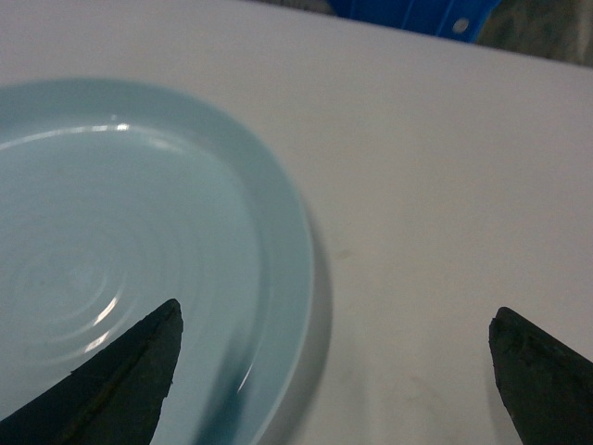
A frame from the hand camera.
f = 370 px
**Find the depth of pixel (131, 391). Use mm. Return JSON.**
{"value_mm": 75}

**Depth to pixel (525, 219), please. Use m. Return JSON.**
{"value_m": 0.183}

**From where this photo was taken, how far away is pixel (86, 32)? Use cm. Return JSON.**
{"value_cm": 22.5}

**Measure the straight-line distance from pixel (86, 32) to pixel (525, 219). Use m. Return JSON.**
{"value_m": 0.271}

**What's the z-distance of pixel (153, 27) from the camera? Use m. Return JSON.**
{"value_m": 0.236}

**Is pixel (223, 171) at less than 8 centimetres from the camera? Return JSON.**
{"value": false}

